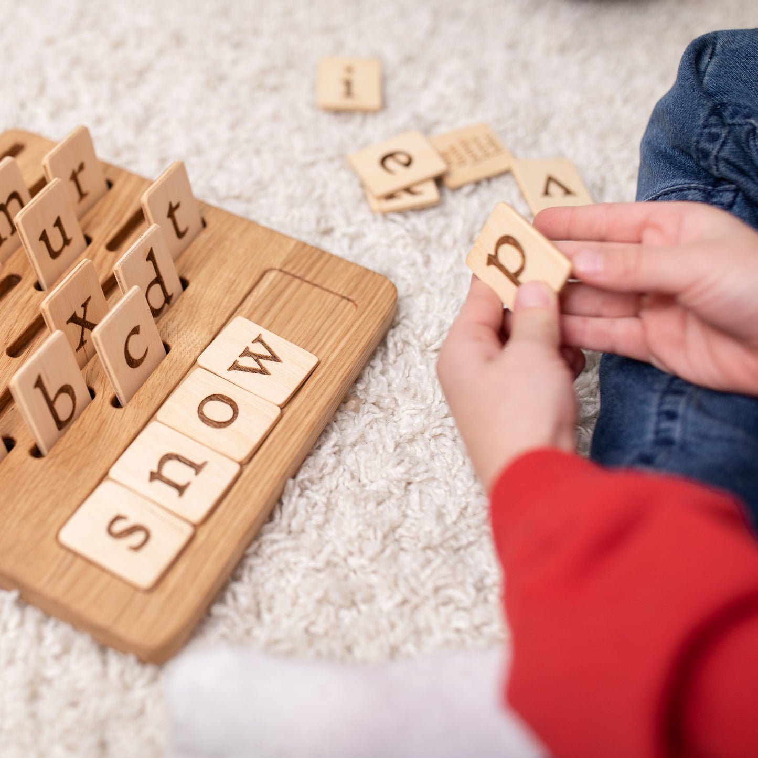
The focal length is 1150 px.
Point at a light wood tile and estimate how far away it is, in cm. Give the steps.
Pixel: (126, 534)
Endpoints: (71, 517), (179, 552)
Size in the image = √((179 - 71)² + (552 - 517)²) = 114 px
Real size ≈ 3.7 cm
Distance from the camera = focal length · real size / size in the image = 1150 · 3.7 / 114 = 37.3 cm
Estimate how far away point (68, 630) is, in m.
0.384
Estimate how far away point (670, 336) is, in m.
0.393
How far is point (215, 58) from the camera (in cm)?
56.2
